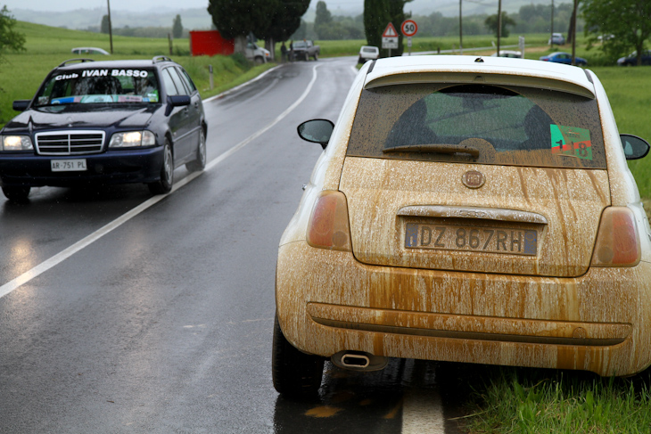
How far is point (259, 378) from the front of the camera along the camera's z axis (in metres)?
4.40

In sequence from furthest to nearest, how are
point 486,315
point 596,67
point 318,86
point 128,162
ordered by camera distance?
point 596,67, point 318,86, point 128,162, point 486,315

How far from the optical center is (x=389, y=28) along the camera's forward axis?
37188 millimetres

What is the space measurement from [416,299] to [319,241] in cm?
50

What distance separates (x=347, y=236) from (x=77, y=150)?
22.8 ft

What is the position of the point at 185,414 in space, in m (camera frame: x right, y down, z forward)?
(-0.67, 0.95, 3.92)

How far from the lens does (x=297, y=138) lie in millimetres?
17297

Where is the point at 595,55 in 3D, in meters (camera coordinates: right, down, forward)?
(22.15, -13.25, 67.12)

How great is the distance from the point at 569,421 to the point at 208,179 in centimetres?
904

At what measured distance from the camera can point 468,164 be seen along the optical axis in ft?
12.2

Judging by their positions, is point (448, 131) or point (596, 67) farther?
point (596, 67)

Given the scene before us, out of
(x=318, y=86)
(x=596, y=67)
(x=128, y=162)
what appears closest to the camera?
(x=128, y=162)

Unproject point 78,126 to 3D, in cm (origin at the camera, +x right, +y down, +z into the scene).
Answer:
(-297, -109, 986)

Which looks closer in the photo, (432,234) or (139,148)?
(432,234)

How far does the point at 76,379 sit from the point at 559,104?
287 cm

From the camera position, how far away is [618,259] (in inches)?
136

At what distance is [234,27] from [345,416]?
59.4m

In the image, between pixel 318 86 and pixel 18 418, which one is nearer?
pixel 18 418

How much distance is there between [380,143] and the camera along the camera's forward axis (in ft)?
12.6

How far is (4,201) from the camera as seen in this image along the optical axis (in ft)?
33.7

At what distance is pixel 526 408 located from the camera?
3566mm

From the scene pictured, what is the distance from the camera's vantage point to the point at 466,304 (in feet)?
11.4

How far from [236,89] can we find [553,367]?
3335cm
